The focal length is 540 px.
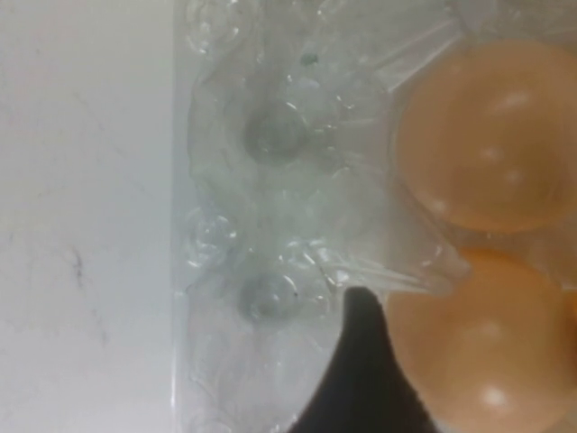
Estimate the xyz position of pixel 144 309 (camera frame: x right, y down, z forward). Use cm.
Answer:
(-4.2, 2.7, 16.8)

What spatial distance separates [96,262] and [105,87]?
0.170 ft

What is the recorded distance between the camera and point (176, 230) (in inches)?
6.41

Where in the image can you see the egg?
(482, 346)

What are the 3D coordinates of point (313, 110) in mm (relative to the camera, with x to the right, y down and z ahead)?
(9, -32, 156)

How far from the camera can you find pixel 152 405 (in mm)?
171

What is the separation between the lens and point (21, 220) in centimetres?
16.2

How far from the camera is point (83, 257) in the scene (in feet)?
0.542

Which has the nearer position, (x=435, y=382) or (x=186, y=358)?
(x=435, y=382)

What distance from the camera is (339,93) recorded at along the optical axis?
154mm

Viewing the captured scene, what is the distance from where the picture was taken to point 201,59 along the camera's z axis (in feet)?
0.521

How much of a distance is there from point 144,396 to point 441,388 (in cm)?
9.1

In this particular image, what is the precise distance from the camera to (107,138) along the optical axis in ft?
0.531

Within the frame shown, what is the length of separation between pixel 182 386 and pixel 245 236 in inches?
2.02

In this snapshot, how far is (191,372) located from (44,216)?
0.064 m

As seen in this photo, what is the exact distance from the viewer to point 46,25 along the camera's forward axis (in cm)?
15.7

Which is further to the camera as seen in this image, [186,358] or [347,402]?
[186,358]
